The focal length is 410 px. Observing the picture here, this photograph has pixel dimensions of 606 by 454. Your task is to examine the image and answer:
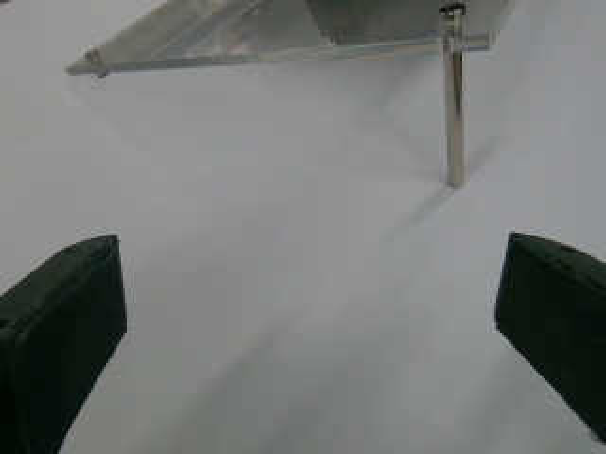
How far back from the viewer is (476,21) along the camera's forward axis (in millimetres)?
129

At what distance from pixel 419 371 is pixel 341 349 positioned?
0.94 inches

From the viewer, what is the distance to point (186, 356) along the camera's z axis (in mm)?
136

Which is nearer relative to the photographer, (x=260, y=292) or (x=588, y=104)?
(x=260, y=292)

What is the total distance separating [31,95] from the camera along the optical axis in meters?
0.247

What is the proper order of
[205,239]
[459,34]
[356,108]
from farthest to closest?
1. [356,108]
2. [205,239]
3. [459,34]

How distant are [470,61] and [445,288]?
0.480 ft

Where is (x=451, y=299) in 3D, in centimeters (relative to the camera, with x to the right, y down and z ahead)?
(4.9, 2.4, 14.2)

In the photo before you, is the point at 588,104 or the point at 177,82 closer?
the point at 588,104

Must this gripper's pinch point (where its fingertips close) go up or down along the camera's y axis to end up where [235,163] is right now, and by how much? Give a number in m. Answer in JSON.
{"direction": "up", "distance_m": 0.038}

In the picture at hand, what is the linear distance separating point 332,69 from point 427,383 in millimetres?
177

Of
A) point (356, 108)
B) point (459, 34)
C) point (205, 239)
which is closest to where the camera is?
point (459, 34)

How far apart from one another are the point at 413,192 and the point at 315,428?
0.328ft

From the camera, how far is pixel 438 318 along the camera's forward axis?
13.8 centimetres

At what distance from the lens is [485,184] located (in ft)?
0.568

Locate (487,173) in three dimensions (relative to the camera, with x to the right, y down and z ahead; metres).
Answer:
(0.076, -0.022, 0.177)

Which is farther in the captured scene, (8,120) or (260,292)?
(8,120)

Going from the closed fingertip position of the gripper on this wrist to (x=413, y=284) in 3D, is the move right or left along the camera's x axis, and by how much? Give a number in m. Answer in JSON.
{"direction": "right", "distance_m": 0.039}

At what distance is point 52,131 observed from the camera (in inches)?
8.73

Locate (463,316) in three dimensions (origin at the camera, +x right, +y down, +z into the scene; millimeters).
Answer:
(51, 29, 138)

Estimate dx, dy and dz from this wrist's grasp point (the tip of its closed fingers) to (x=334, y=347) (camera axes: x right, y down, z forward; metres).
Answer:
(0.011, 0.031, 0.021)

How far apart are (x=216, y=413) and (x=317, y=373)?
0.033m

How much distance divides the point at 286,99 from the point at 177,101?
0.208ft

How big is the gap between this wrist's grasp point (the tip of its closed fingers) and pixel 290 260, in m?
0.044

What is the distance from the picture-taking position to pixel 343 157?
0.190m

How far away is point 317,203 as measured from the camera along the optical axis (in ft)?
0.572

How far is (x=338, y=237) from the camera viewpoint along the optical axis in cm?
16.2
